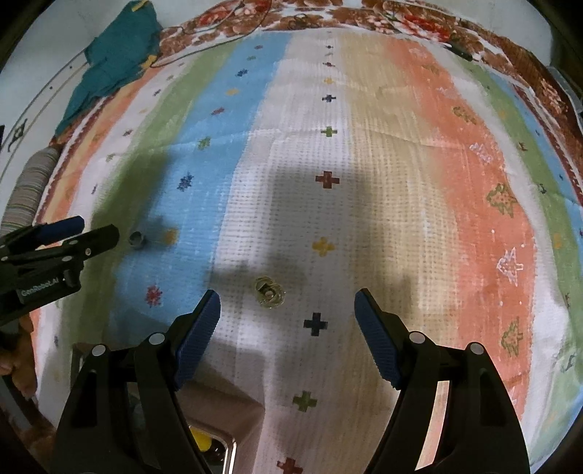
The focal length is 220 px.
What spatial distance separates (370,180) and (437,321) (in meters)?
0.127

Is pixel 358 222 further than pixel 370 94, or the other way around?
pixel 370 94

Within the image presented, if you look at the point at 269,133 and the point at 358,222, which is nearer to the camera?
the point at 358,222

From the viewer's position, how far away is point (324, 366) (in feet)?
0.430

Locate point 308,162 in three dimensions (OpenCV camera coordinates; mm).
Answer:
(16, -67, 193)

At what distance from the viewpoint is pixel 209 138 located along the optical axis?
9.07 inches

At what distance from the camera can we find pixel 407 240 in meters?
0.156

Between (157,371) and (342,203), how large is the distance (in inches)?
6.42

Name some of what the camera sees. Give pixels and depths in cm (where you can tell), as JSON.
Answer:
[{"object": "ring", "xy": [137, 239]}, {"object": "jewelry box", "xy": [219, 438]}, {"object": "pale gold flower-shaped jewel", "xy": [270, 292], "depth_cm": 15.7}]

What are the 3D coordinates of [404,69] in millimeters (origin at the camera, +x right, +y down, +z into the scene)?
(184, -273, 252)

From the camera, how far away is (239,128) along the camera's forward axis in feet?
0.745

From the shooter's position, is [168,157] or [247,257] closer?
[247,257]

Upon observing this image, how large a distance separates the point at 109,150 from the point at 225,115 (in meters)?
0.233

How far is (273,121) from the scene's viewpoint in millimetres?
222

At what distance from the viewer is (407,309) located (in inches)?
5.43

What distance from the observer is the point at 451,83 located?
0.235m

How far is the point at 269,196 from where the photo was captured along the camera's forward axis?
186 millimetres

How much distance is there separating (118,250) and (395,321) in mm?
256
